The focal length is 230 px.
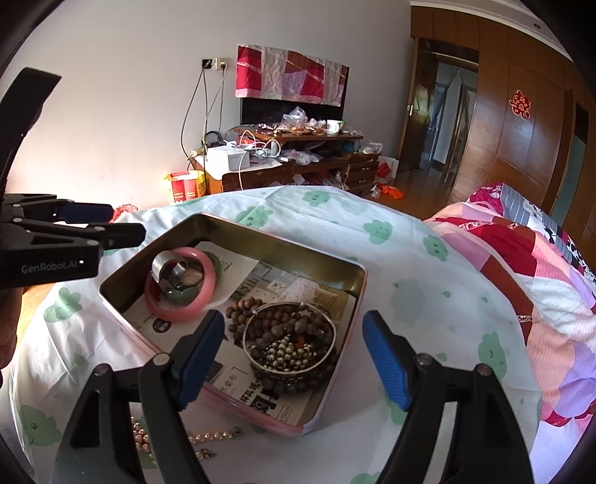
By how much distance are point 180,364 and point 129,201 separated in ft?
4.941

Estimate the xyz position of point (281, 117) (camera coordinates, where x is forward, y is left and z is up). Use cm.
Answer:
(133.3, 6.5, 91.5)

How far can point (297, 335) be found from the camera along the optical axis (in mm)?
158

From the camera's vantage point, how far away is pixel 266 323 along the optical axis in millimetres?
167

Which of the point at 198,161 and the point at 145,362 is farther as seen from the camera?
the point at 198,161

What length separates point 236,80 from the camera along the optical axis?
40.01 inches

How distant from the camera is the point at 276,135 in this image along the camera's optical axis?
3.812 feet

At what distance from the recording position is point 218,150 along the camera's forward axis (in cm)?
100.4

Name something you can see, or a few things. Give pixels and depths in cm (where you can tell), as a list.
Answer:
- pink bangle [178, 285]
- silver bangle [288, 341]
- tin [350, 277]: 20.8 cm

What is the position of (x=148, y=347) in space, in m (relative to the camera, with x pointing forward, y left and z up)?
(0.125, 0.098, -0.065)

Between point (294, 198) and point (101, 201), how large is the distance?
4.462 feet

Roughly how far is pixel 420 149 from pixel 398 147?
2.683 ft

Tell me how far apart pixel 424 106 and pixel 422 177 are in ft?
3.740

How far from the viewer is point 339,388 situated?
0.488 feet

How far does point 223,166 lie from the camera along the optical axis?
39.23 inches

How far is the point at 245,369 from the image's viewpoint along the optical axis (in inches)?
6.13

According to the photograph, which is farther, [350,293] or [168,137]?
[168,137]

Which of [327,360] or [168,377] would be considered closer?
[168,377]
